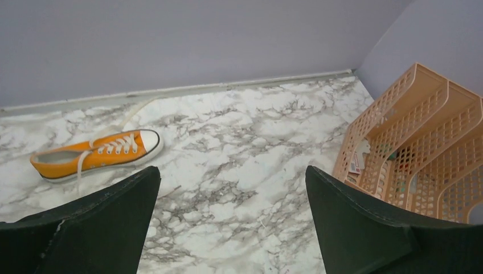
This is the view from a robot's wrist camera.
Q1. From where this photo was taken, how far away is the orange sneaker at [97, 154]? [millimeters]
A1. It's roughly 511 millimeters from the lens.

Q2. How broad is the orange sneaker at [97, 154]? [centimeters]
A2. I'd estimate 6.0 centimeters.

